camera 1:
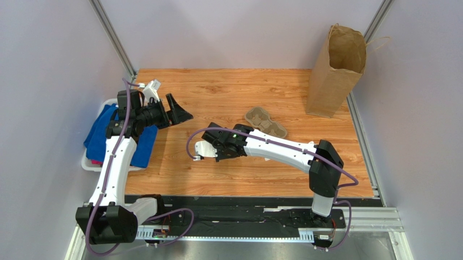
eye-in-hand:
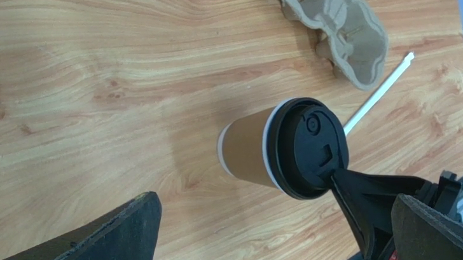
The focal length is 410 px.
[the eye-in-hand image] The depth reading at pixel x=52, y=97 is 34.3 centimeters.
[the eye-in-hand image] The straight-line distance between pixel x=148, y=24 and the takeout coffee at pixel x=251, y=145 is 14.8 centimeters.
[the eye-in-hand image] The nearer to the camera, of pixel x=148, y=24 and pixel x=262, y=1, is pixel x=148, y=24.
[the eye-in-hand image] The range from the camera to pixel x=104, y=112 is 36.5 centimeters.
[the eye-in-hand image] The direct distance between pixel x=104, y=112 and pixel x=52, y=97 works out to 4.1 centimeters.
